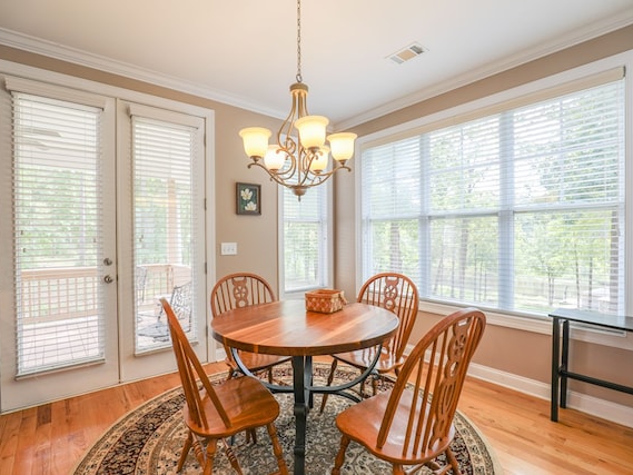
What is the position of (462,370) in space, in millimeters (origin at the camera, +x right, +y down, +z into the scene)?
(564, 518, 1308)

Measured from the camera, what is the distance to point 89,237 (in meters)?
2.64

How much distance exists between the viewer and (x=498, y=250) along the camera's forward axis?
282 cm

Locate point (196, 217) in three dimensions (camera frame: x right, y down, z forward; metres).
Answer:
(-1.14, -0.19, 3.18)

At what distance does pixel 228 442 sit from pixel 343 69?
113 inches

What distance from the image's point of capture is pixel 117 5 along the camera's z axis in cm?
203

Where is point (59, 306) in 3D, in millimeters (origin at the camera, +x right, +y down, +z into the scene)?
(-1943, 521, 2522)

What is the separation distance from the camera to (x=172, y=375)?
300 cm

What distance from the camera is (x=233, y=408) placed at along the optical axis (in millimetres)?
1548

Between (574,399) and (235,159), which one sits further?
(235,159)

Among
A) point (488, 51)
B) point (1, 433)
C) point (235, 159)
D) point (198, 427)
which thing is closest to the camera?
point (198, 427)

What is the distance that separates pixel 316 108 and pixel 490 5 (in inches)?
77.7

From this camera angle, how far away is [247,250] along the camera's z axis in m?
3.53

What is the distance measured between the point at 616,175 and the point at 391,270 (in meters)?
2.01

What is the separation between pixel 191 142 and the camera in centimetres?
317

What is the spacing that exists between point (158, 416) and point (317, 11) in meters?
2.86

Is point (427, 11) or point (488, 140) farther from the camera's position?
point (488, 140)

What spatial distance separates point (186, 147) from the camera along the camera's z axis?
314cm

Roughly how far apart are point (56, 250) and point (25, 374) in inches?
35.3

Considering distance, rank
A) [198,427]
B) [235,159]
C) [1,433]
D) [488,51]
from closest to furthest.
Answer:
[198,427], [1,433], [488,51], [235,159]

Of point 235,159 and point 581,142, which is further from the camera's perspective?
point 235,159

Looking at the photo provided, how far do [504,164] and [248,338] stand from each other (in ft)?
8.13

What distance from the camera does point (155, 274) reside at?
293 cm
